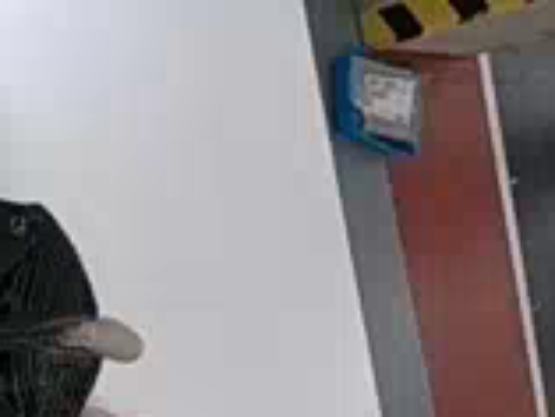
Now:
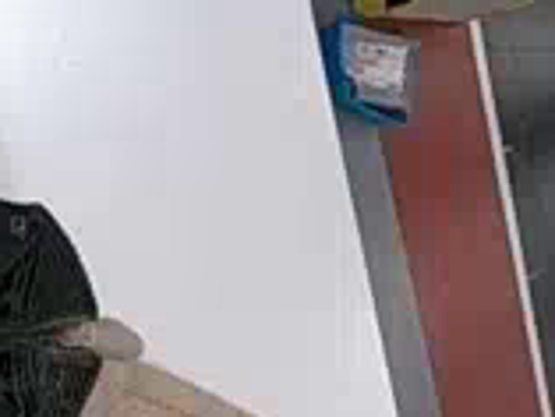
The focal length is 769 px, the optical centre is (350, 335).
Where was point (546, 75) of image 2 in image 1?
[553, 108]
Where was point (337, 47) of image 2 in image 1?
[346, 79]
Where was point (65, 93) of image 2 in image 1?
[68, 153]
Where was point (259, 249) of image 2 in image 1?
[256, 300]
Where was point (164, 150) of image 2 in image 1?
[164, 205]
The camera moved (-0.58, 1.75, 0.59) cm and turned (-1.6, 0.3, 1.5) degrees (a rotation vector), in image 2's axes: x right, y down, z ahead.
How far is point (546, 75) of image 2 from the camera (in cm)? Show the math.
In image 1: (553, 108)
Lens distortion: small
Corrected for the turn = (553, 108) rotated by (1.6, -0.3, -1.5) degrees = (544, 80)
Parallax in y = 80 - 75 = 5 px, too small to triangulate
Estimated depth ≈ 352.6 cm
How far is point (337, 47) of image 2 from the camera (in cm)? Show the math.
In image 1: (346, 79)
Lens distortion: small
Corrected for the turn = (346, 79) rotated by (1.6, -0.3, -1.5) degrees = (335, 55)
Parallax in y = 55 - 47 = 8 px, too small to triangulate
Estimated depth ≈ 189.0 cm
